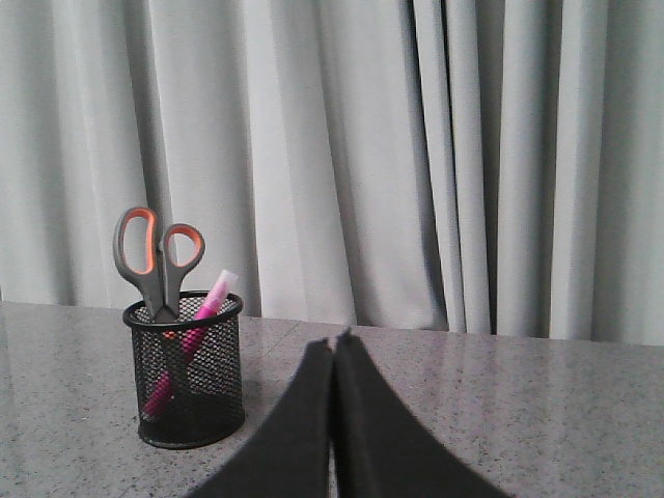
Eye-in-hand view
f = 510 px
depth from camera for the point at (116, 253)
=> 0.421 m.
The point at (623, 73) vs the point at (15, 175), which is nearer the lens?
=> The point at (623, 73).
Need to know the nearer one: the point at (504, 476) or the point at (67, 82).
=> The point at (504, 476).
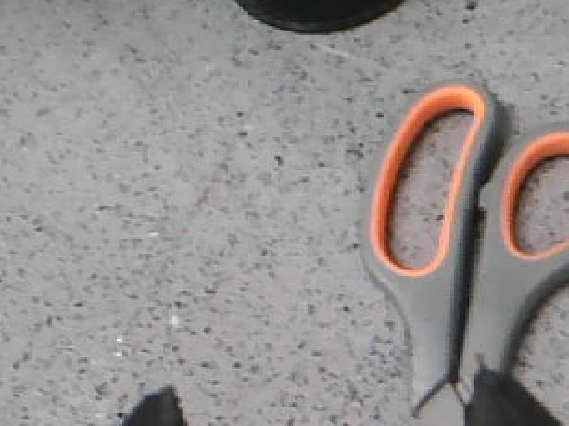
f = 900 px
depth from camera for the point at (288, 275)
=> 0.281 m.
The point at (558, 389) vs the point at (138, 130), which is nearer the lens?
=> The point at (558, 389).
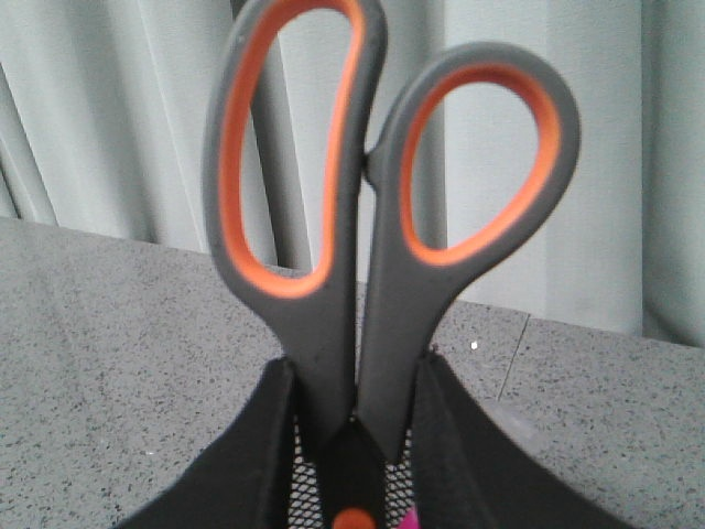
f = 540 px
depth from camera for the point at (629, 359)
=> 0.324 m.
The point at (638, 434) vs the point at (4, 103), which is nearer the lens?
=> The point at (638, 434).
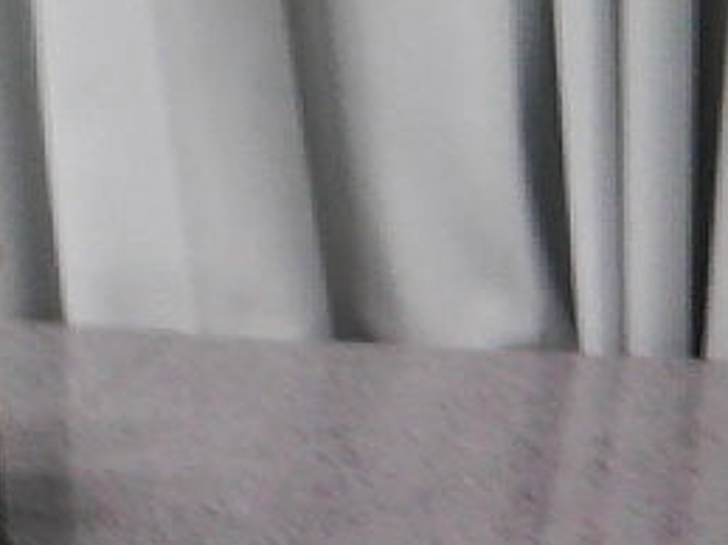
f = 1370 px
depth from camera for the point at (257, 161)
=> 0.629 m.
